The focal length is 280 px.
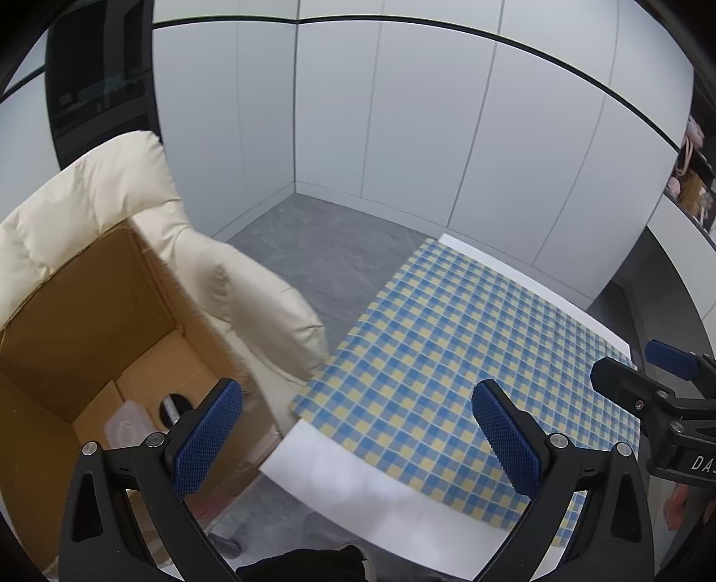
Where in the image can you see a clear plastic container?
(128, 423)

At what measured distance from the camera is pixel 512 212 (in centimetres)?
103.1

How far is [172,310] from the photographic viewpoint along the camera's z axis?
1.151 ft

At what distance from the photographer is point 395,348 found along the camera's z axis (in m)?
0.364

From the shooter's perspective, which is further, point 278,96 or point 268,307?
point 278,96

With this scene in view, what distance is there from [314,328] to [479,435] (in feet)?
0.802

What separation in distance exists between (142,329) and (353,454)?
0.348 meters

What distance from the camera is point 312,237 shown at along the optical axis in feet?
4.069

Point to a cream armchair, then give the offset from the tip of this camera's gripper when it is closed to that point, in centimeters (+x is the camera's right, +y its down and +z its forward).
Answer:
(251,296), offset (-13.1, -4.3, 19.6)

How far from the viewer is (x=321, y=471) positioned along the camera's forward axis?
25.4 cm

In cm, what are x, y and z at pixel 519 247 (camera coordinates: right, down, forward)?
(77.6, -26.4, 112.0)

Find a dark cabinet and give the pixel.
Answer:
(99, 76)

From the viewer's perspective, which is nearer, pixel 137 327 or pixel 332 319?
pixel 137 327

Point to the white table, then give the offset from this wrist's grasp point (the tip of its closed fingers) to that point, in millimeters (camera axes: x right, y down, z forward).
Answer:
(358,475), offset (3, 150, 123)

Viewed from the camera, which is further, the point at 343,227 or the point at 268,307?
the point at 343,227

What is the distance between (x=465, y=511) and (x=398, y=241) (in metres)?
1.180

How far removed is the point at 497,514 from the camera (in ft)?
0.715

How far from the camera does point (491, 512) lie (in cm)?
22.1

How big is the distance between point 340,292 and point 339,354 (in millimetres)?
691

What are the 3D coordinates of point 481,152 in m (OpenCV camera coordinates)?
(0.517, -0.618, 0.923)

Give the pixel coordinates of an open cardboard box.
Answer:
(85, 287)

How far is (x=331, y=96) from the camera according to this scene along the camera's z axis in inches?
40.00
